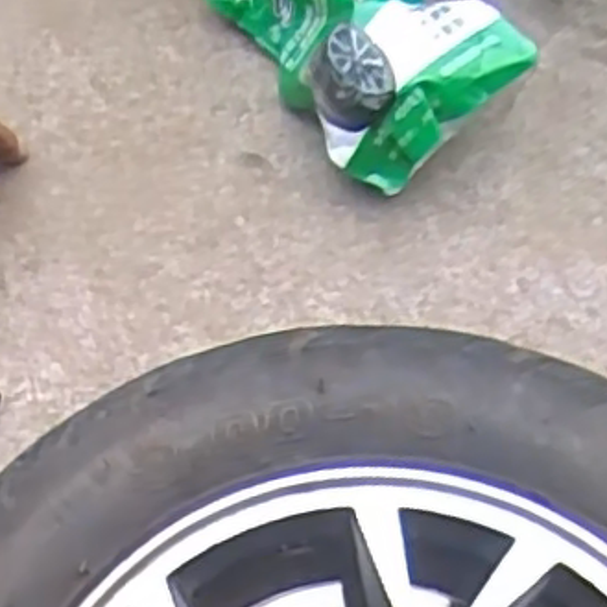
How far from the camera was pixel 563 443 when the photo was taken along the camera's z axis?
387 mm

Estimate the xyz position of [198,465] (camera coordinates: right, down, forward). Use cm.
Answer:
(-4.0, 6.1, 38.7)

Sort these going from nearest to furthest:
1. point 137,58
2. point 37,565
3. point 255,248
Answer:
point 37,565
point 255,248
point 137,58

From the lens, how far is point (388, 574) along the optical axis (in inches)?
15.14

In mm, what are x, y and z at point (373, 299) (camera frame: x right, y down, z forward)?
(35, -2, 525)

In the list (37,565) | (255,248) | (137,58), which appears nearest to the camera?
(37,565)

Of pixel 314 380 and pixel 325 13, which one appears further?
pixel 325 13

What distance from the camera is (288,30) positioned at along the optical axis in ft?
1.890

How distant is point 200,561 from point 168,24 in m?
0.344

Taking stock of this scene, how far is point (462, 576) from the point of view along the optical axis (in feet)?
1.304

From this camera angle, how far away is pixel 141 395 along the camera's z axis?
40.3 centimetres

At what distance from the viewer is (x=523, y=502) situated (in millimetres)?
378

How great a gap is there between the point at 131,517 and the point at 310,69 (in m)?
0.267

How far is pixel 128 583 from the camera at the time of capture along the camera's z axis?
37.3 centimetres

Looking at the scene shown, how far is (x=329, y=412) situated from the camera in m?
0.392

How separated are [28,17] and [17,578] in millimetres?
362

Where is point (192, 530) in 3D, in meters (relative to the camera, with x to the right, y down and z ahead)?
(-0.041, 0.084, 0.381)

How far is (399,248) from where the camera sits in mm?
540

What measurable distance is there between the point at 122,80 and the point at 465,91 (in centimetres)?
19.8

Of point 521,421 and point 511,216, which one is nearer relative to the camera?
point 521,421

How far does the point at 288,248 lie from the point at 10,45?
8.24 inches

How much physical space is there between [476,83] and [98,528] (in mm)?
284

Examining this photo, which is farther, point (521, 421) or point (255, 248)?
point (255, 248)
